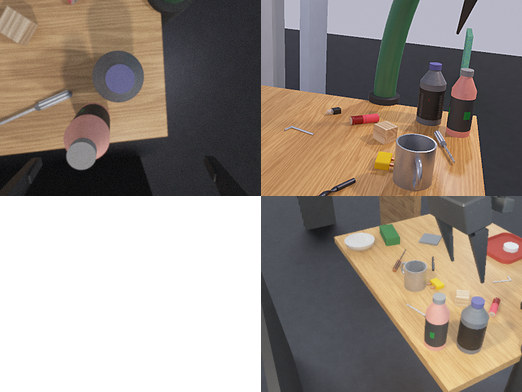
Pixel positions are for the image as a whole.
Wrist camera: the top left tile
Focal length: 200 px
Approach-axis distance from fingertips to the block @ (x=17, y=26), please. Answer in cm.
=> About 21.4cm
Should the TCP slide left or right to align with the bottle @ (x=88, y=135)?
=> Left
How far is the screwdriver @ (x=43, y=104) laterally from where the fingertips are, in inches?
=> Left: 5.5in
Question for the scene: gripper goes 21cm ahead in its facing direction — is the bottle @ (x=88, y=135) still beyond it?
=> No
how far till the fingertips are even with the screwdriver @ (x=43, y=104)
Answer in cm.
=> About 21.0cm
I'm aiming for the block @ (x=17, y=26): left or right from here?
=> Left
